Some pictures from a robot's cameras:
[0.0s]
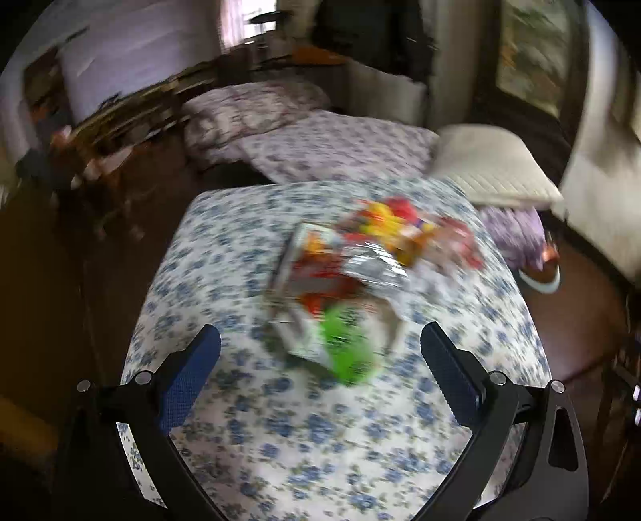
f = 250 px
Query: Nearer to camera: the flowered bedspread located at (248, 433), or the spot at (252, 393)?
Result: The flowered bedspread located at (248, 433)
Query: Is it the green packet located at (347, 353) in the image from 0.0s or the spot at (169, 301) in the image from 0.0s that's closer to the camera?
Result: The green packet located at (347, 353) in the image from 0.0s
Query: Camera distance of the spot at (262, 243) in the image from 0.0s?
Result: 31.6 centimetres
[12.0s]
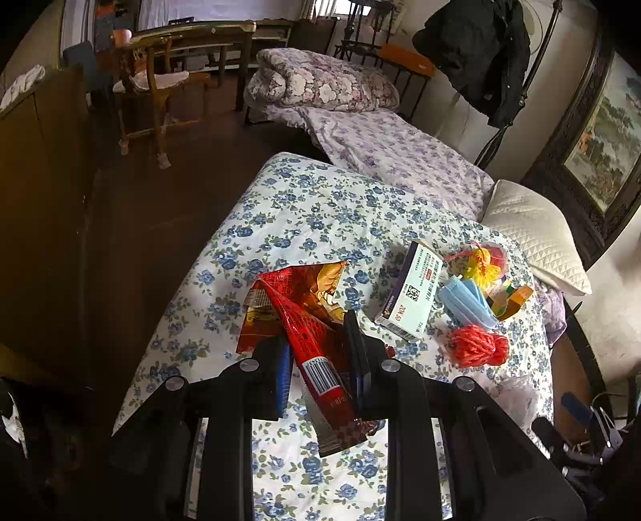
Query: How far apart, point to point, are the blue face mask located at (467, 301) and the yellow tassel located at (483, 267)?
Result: 6.3 centimetres
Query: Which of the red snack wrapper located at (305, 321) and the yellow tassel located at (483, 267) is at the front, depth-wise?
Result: The red snack wrapper
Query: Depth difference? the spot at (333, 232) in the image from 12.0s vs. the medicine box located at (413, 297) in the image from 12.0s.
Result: 5.9 centimetres
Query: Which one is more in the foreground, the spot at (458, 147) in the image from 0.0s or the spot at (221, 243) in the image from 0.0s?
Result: The spot at (221, 243) in the image from 0.0s
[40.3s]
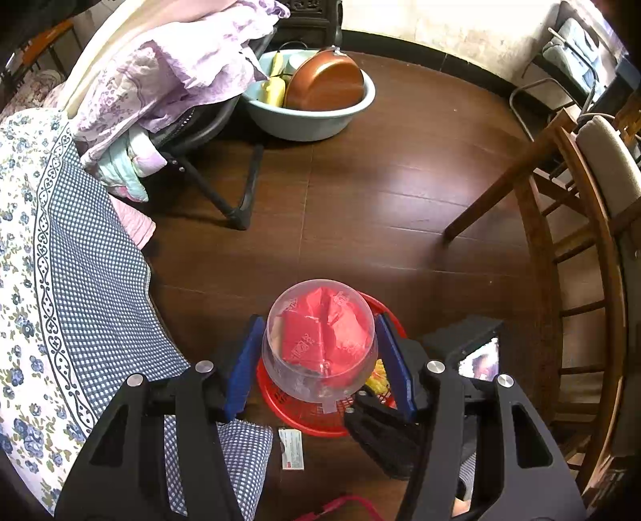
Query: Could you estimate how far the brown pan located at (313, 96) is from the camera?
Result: 49.8 centimetres
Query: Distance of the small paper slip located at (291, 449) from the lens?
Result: 38.3 centimetres
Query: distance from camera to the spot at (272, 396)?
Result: 28.1 centimetres
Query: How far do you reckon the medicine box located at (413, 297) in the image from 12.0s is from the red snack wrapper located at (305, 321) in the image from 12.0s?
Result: 14.5 centimetres
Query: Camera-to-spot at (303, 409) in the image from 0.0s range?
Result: 18.0 centimetres
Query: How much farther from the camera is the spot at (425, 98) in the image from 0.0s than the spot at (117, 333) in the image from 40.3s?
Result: 83.8 centimetres
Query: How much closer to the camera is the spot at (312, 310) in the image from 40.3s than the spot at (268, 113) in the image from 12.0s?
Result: 95.5 centimetres
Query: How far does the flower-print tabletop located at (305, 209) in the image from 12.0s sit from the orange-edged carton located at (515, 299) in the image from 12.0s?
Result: 27.9 centimetres
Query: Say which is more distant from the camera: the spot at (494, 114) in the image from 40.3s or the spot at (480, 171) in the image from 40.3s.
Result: The spot at (494, 114) in the image from 40.3s
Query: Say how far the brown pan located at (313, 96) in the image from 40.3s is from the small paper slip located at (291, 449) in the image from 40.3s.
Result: 77.5 centimetres
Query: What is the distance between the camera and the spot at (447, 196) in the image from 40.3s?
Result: 61.8 centimetres
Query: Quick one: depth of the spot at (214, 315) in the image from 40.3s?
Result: 48.0 centimetres
